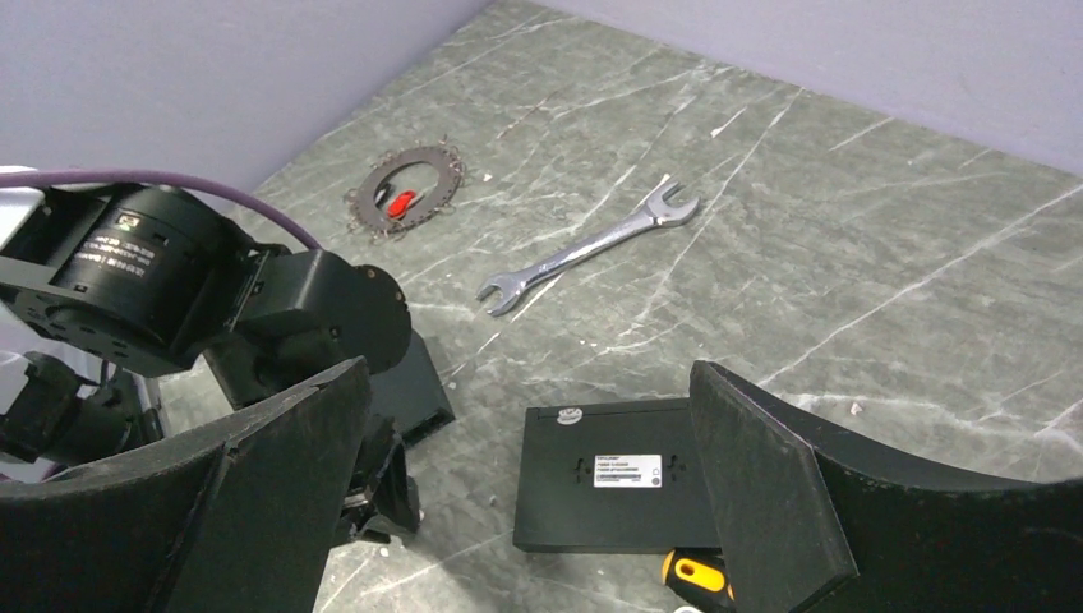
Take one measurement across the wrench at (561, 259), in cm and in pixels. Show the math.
Actual size ~ 20.1 cm
Endpoints: (479, 300), (670, 205)
Size in the image = sqrt((670 - 479)**2 + (300 - 205)**2) = 213 px
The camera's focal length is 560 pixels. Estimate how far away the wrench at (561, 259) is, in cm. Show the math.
Depth = focal length * actual size / size in the image = 560 * 20.1 / 213 = 52.8 cm
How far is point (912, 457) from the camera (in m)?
0.080
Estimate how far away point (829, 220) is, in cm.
45.9
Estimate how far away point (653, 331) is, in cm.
45.6
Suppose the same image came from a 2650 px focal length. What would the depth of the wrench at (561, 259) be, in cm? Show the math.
Depth = focal length * actual size / size in the image = 2650 * 20.1 / 213 = 250.1 cm
